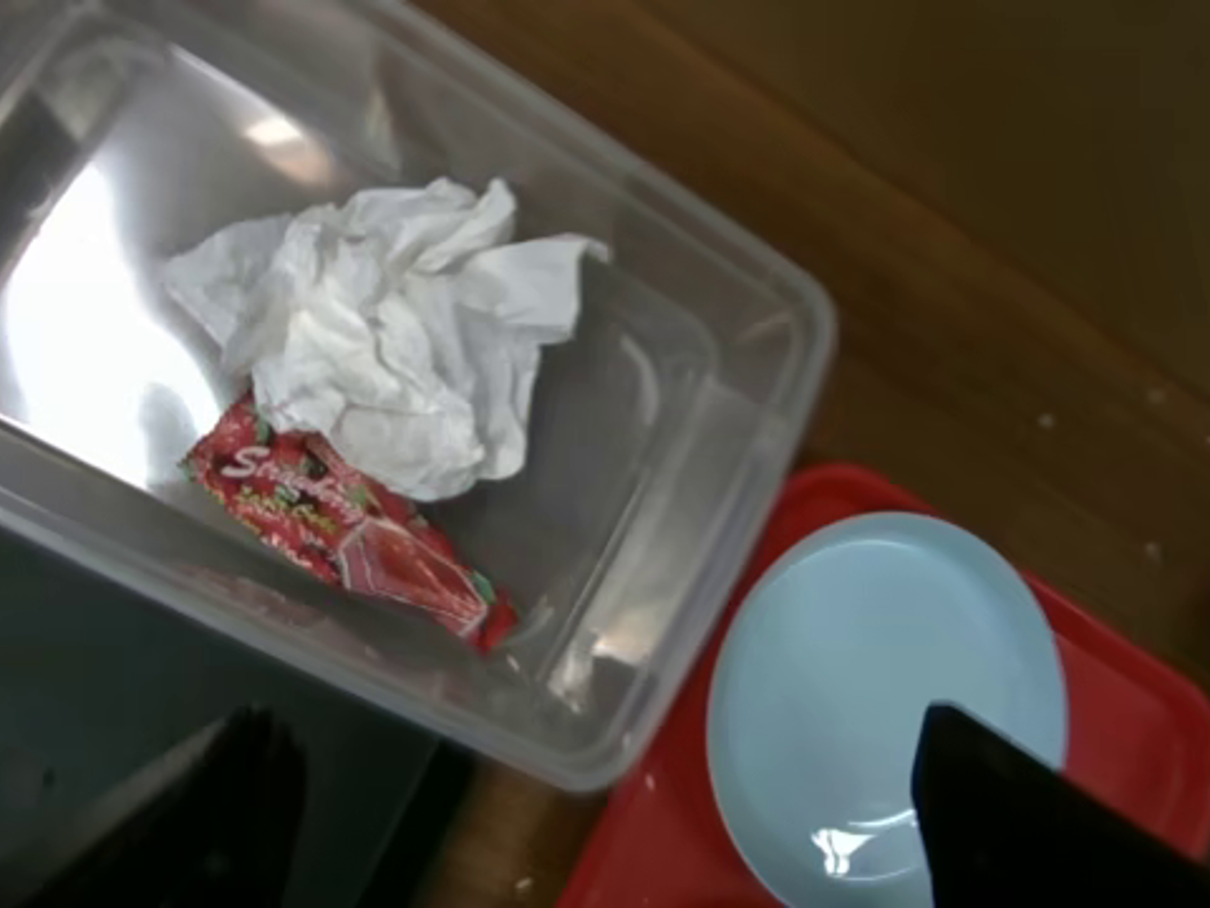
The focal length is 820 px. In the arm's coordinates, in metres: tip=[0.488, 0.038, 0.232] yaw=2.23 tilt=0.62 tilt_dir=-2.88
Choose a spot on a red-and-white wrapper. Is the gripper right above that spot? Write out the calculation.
Red-and-white wrapper: at (318, 513)
Spot straight below the gripper: (449, 605)
Gap right in the image ≈ -0.049 m
Gap up in the image ≈ 0.034 m
Image right, in the arm's axes = (cos(yaw), sin(yaw)) = (cos(2.23), sin(2.23)) = (-0.612, 0.790)
Image up, in the arm's axes = (-sin(yaw), cos(yaw)) = (-0.790, -0.612)
Move = gap right × image right + gap up × image up = -0.049 × (-0.612, 0.790) + 0.034 × (-0.790, -0.612) = (0.003, -0.060) m
Target = tip + move = (0.488, 0.038) + (0.003, -0.060) = (0.491, -0.022) m
Distance to move = √(0.003² + (-0.060)²) = 0.060 m
Lined up (within 0.02 m)? 0.060 ≥ 0.02, so no
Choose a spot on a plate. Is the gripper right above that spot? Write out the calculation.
Plate: at (891, 619)
Spot straight below the gripper: (449, 605)
Gap right in the image ≈ 0.202 m
Gap up in the image ≈ -0.010 m
Image right, in the arm's axes = (cos(yaw), sin(yaw)) = (cos(2.23), sin(2.23)) = (-0.612, 0.790)
Image up, in the arm's axes = (-sin(yaw), cos(yaw)) = (-0.790, -0.612)
Move = gap right × image right + gap up × image up = 0.202 × (-0.612, 0.790) + (-0.010) × (-0.790, -0.612) = (-0.116, 0.166) m
Target = tip + move = (0.488, 0.038) + (-0.116, 0.166) = (0.372, 0.204) m
Distance to move = √((-0.116)² + 0.166²) = 0.203 m
Lined up (within 0.02 m)? 0.203 ≥ 0.02, so no
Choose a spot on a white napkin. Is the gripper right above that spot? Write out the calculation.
White napkin: at (374, 303)
Spot straight below the gripper: (449, 605)
Gap right in the image ≈ -0.031 m
Gap up in the image ≈ 0.109 m
Image right, in the arm's axes = (cos(yaw), sin(yaw)) = (cos(2.23), sin(2.23)) = (-0.612, 0.790)
Image up, in the arm's axes = (-sin(yaw), cos(yaw)) = (-0.790, -0.612)
Move = gap right × image right + gap up × image up = -0.031 × (-0.612, 0.790) + 0.109 × (-0.790, -0.612) = (-0.067, -0.091) m
Target = tip + move = (0.488, 0.038) + (-0.067, -0.091) = (0.421, -0.053) m
Distance to move = √((-0.067)² + (-0.091)²) = 0.113 m
Lined up (within 0.02 m)? 0.113 ≥ 0.02, so no
